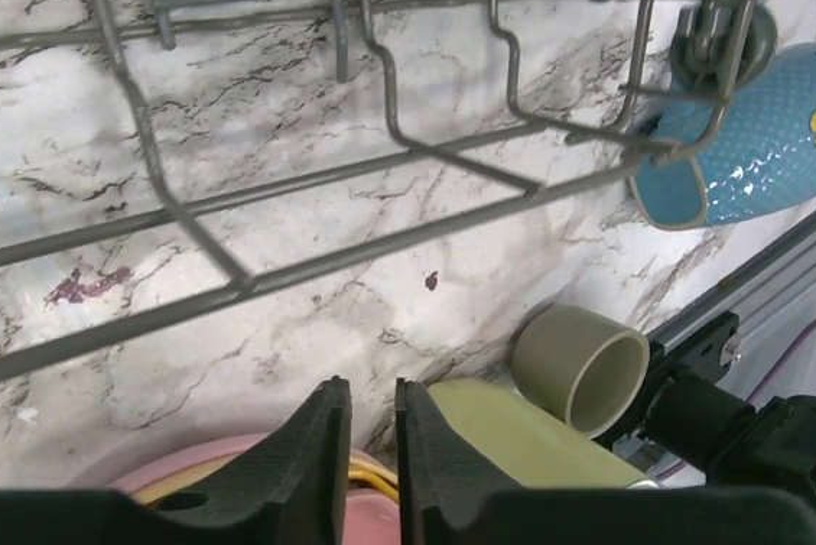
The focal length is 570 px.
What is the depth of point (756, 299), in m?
0.504
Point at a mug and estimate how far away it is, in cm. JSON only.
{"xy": [578, 365], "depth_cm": 28.3}
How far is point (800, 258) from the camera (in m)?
0.525
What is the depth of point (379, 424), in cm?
29.4
